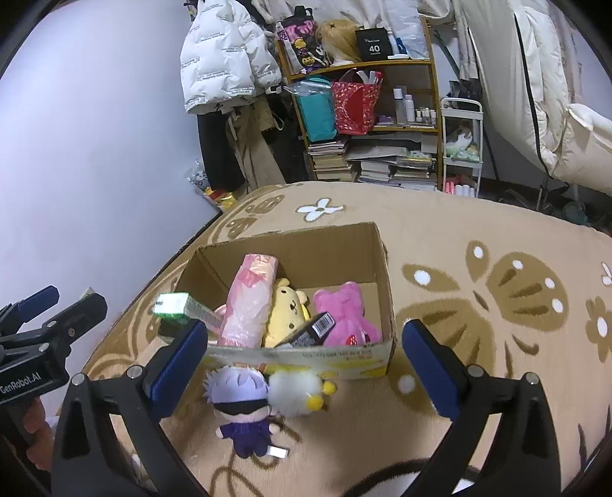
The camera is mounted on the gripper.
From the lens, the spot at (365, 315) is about 293 millimeters away.
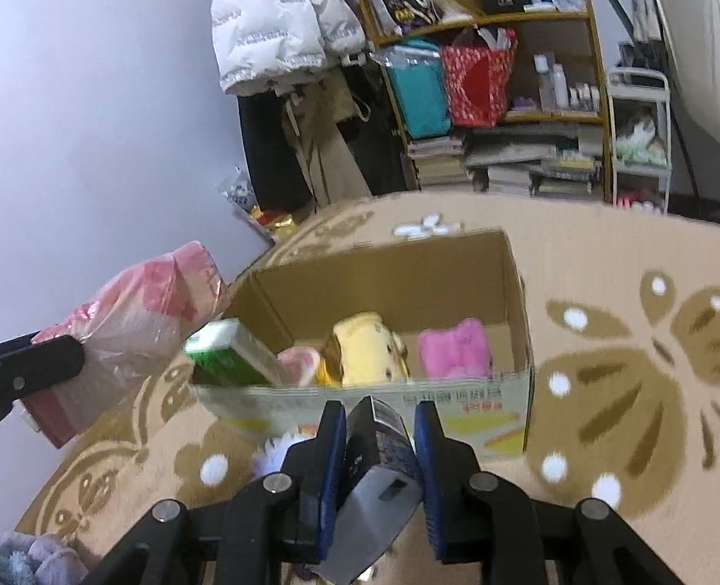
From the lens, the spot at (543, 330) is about 324 millimeters away.
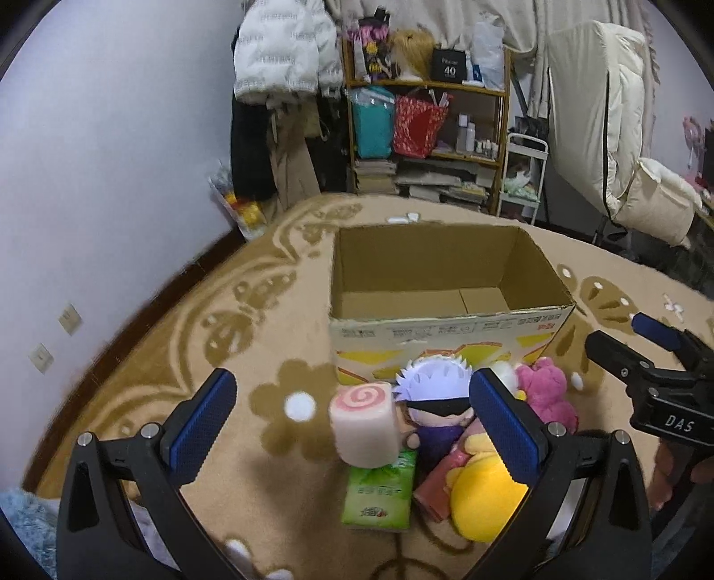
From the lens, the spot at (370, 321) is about 207 millimeters away.
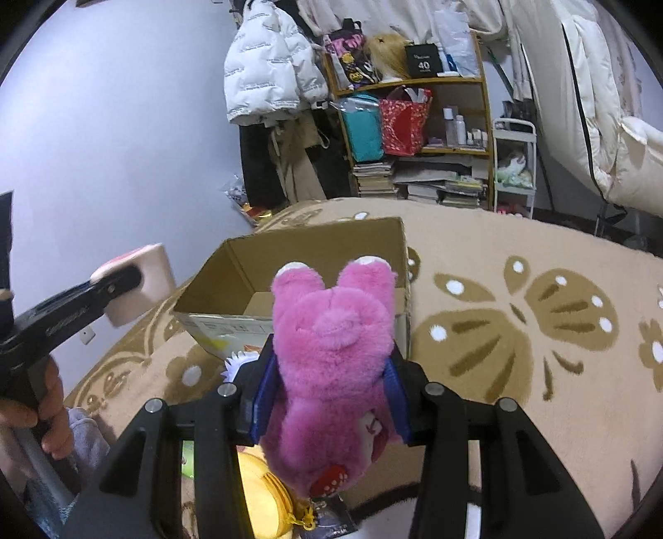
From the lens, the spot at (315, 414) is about 79 millimeters away.
